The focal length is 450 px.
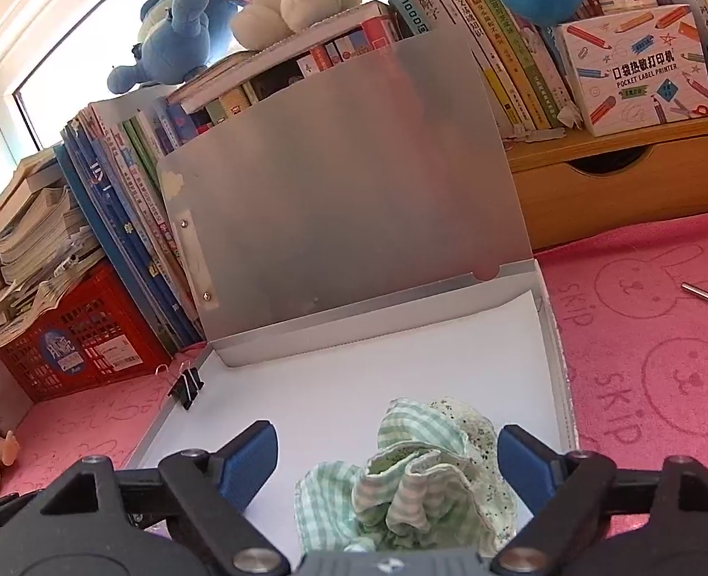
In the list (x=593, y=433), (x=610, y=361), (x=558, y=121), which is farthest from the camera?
(x=558, y=121)

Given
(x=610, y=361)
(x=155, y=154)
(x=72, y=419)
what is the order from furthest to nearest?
1. (x=72, y=419)
2. (x=155, y=154)
3. (x=610, y=361)

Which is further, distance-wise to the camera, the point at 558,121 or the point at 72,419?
the point at 72,419

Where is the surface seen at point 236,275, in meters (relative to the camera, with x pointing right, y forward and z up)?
(-0.109, 0.414, 0.012)

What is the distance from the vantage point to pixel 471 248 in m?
0.331

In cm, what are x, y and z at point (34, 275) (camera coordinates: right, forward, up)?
(-37.6, 43.7, 2.1)

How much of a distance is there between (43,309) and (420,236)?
1.191 ft

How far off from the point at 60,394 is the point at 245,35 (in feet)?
1.867

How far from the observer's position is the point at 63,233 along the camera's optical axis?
41.7cm

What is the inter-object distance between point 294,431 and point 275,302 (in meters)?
0.139

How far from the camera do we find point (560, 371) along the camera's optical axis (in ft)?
0.694

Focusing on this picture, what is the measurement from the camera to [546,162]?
32.8 centimetres

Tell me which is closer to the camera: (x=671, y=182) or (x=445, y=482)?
(x=445, y=482)

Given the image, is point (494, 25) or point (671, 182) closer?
point (671, 182)

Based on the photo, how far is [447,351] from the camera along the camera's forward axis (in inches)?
12.03

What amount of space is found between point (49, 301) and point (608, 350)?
1.540ft

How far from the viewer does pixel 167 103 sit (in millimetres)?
395

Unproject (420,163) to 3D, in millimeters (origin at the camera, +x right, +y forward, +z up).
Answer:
(49, 332, 94)

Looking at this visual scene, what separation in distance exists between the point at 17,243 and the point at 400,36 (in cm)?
49.6

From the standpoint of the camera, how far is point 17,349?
56.9 centimetres

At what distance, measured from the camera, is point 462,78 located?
301mm

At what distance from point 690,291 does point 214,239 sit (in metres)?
0.397

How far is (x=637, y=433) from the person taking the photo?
190mm
